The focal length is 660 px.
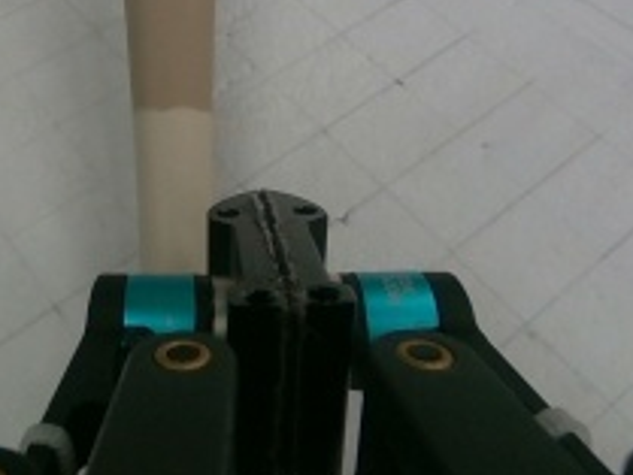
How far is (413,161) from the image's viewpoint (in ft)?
0.50

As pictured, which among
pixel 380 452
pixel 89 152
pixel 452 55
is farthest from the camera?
pixel 452 55

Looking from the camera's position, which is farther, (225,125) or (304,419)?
(225,125)

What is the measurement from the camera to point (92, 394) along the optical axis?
0.07m

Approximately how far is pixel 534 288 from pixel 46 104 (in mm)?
114

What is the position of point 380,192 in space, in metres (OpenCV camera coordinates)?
(0.013, -0.010, 0.147)

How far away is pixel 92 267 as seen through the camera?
0.13 m

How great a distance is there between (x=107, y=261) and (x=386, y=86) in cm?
7.8

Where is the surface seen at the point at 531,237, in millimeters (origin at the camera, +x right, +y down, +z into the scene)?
(43, 0, 146)

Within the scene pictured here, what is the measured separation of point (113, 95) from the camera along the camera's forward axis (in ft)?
0.49

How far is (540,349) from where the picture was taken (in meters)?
0.13

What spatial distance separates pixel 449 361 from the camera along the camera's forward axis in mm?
68

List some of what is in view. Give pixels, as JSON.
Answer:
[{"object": "spatula", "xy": [168, 13]}]

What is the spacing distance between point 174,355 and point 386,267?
0.253ft

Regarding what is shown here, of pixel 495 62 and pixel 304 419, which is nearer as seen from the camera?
pixel 304 419

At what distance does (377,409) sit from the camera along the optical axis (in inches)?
2.66

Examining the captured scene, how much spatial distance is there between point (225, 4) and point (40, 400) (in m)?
0.11

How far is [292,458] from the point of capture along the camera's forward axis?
79 mm
